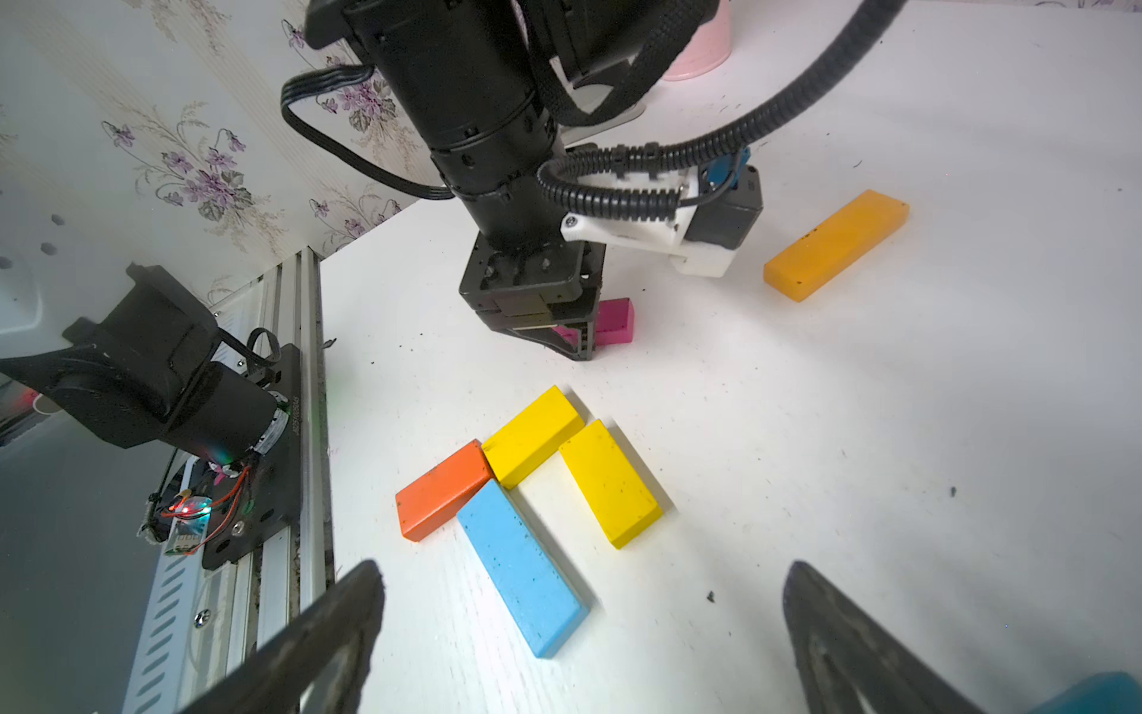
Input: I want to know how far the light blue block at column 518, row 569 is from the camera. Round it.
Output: 20cm
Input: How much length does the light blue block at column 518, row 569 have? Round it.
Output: 9cm
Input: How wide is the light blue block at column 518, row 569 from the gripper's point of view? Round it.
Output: 3cm
